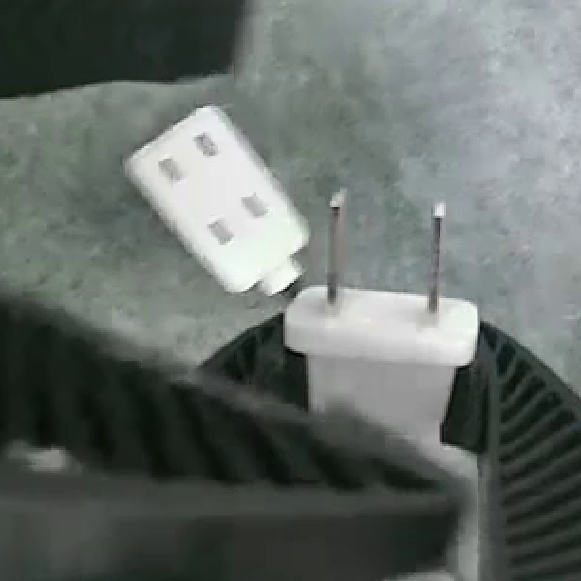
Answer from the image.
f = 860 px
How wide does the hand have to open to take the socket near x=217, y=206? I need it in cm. 3.4 centimetres
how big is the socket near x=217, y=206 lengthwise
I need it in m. 0.060 metres
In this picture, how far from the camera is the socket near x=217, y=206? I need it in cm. 25.2 centimetres
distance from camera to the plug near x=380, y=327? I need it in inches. 5.0 inches
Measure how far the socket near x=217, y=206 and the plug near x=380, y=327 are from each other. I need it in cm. 13.6 centimetres
